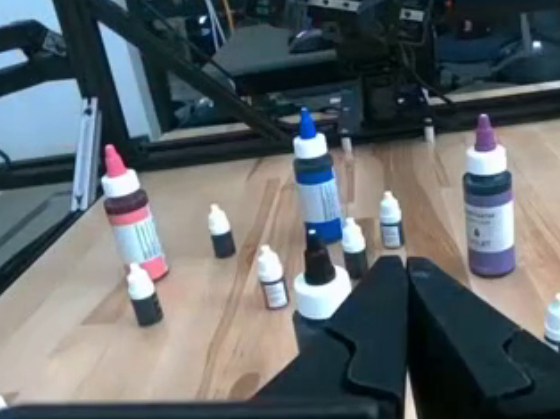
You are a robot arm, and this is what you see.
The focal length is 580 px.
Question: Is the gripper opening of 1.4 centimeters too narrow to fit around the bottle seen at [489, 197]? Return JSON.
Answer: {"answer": true}

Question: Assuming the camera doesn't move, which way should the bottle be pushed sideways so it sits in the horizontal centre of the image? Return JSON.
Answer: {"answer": "left"}

